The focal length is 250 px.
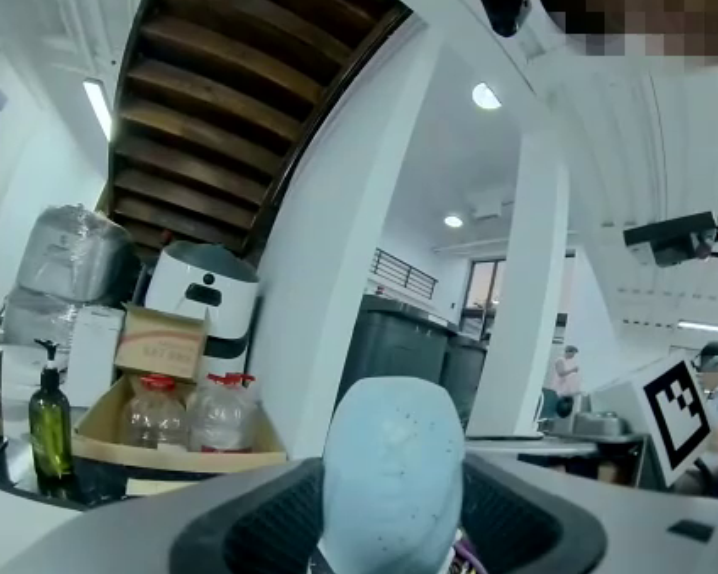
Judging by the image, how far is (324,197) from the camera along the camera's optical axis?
114.3 cm

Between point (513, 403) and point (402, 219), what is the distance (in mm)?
5459

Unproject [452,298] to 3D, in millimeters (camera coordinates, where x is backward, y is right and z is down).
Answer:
(-6714, 2574, 281)

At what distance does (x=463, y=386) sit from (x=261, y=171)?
2.004 m

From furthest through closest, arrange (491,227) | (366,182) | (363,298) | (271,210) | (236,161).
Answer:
1. (491,227)
2. (271,210)
3. (236,161)
4. (363,298)
5. (366,182)

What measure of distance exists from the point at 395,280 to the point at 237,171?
4432 millimetres

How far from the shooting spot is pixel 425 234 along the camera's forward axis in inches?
248.16

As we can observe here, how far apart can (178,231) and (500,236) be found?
6.393 metres

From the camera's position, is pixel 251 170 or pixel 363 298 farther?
pixel 251 170

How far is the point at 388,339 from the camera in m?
0.979

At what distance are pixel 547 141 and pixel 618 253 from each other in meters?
2.174

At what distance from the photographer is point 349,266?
0.731 meters

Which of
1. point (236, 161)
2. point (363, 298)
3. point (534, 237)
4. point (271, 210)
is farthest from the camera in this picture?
point (271, 210)

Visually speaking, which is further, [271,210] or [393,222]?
[393,222]

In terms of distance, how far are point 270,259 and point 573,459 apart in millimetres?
1995

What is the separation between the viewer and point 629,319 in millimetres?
3434

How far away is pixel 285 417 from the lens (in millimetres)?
737

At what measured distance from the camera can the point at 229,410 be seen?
2.767ft

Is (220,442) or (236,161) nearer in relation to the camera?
(220,442)

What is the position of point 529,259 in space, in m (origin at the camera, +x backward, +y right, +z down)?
(-1.093, 0.820, -0.160)

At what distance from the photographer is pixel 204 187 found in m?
1.830

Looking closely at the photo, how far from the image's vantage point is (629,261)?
7.120 ft

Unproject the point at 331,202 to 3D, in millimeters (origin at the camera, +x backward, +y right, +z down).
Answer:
(-1025, -113, -338)
